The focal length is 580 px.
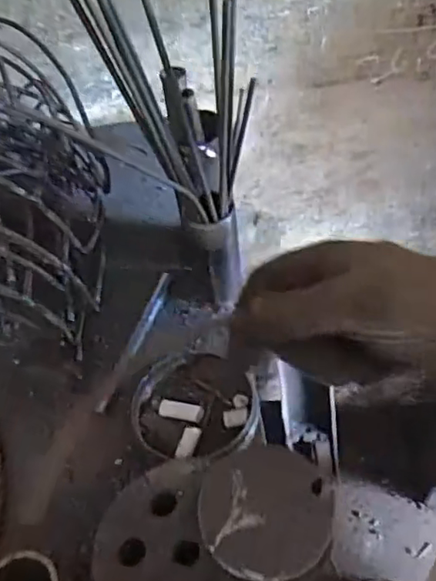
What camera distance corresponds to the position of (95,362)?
48.2 centimetres

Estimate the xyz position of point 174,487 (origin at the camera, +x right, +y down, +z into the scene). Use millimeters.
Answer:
(-26, 120, 368)

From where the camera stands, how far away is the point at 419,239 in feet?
3.216

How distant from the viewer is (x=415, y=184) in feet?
2.911

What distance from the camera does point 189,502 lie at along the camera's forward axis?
0.362 metres

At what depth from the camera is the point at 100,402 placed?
1.500 ft

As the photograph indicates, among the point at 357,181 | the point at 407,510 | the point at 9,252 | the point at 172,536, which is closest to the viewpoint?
the point at 172,536

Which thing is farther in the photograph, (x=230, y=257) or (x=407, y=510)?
(x=407, y=510)

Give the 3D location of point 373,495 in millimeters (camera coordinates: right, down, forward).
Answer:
(340, 444, 1276)

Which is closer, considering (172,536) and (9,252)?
(172,536)

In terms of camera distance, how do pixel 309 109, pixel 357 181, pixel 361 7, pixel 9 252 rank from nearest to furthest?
1. pixel 9 252
2. pixel 361 7
3. pixel 309 109
4. pixel 357 181

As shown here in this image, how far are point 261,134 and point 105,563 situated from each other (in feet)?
1.905

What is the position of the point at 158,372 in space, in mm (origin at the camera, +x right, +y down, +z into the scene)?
(-46, 64, 466)

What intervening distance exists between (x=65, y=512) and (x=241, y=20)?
54.9 centimetres

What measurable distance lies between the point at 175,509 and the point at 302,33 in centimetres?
56.0

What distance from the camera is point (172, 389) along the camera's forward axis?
0.456 meters

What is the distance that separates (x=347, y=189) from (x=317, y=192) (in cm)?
4.8

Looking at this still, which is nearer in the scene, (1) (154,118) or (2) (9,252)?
(1) (154,118)

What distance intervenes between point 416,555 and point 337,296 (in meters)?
1.084

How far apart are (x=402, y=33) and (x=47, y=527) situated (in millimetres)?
656

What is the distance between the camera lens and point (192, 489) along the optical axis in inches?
14.40

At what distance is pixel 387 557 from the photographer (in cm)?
118.6

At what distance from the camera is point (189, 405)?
44.6 cm
